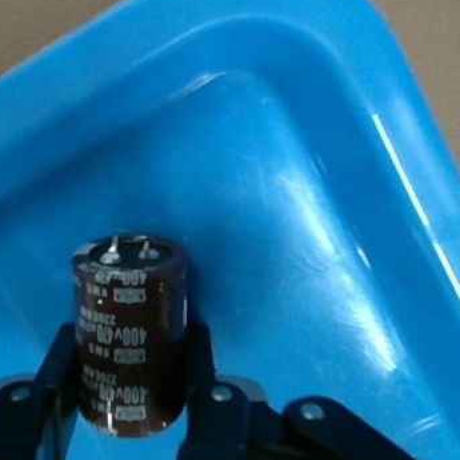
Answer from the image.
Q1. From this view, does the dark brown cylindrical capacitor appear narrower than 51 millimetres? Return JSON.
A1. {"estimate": true}

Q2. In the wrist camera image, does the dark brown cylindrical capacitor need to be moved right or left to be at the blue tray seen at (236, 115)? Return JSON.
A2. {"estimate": "right"}

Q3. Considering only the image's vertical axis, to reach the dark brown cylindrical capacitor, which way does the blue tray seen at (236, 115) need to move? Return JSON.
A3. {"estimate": "down"}

